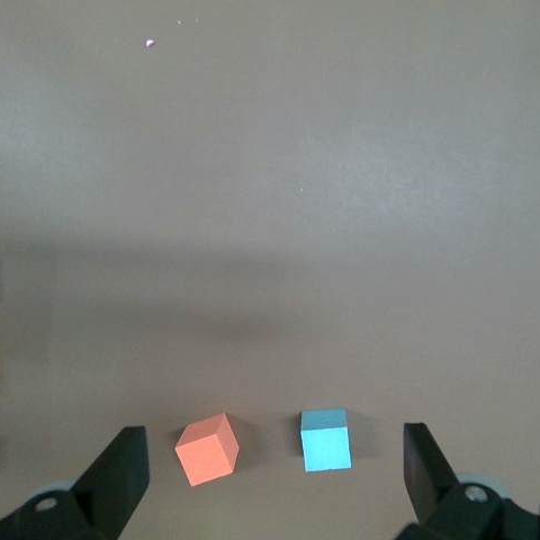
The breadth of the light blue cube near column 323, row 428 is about 2 in.
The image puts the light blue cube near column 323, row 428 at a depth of 23 in.
